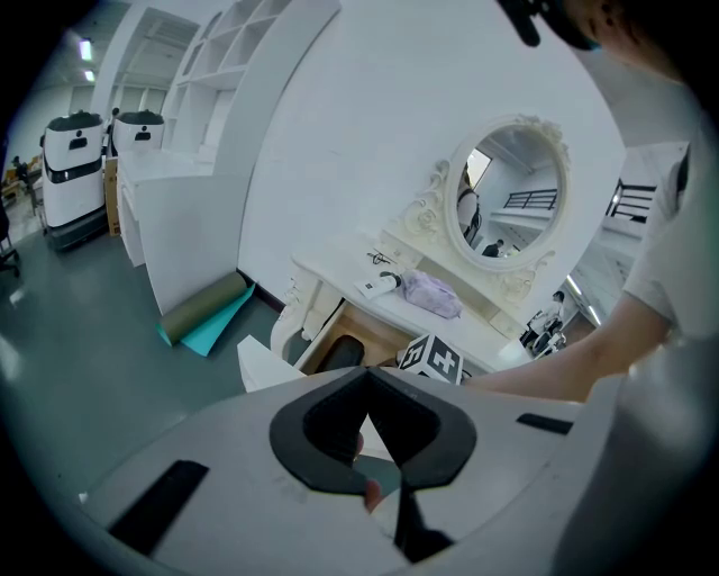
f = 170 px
Which is farther away in this picture, the spot at (224, 269) or the spot at (254, 348)?

The spot at (224, 269).

In this picture, how far from the camera is the spot at (272, 325)? A rough figure will do. Say it as you would aloud.

One thousand sixteen millimetres.

What's the camera depth reading for the spot at (305, 233)? A rough figure will do. Say it as you would aloud.

Eight hundred twenty-eight millimetres.

what is distance between the spot at (254, 348) and the spot at (272, 325)
A rough figure will do. Say it as you would aloud.

Nine hundred forty-four millimetres.

I want to know how far the spot at (220, 296) is from the camera. A rough figure will do. Say it as you would aloud.

Eight hundred sixty-five millimetres.

Can you tell if the spot at (408, 173) is more than 1000 millimetres away from the camera? Write 1 for yes and 0 for no.

0

